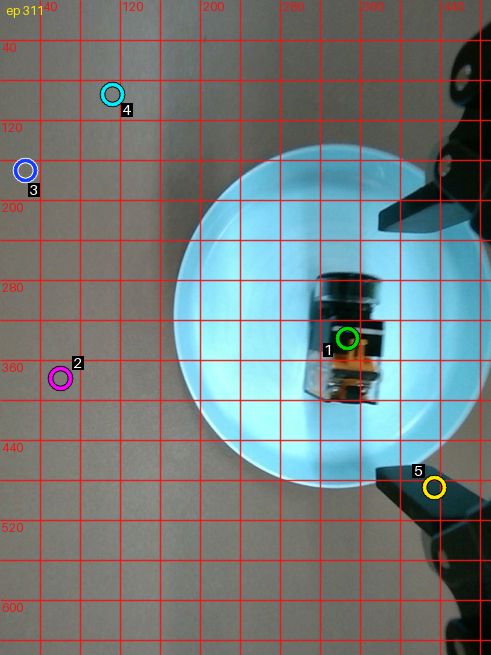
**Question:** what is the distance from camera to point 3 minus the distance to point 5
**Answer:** About 0.072 m further away.

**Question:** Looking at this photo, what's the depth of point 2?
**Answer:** Estimated at 0.206 m.

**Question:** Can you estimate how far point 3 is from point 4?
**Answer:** Close to 0.061 m.

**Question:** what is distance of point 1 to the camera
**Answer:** It's 0.198 m away.

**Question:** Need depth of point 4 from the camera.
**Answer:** 0.210 m.

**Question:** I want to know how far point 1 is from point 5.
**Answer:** Somewhere around 0.083 m.

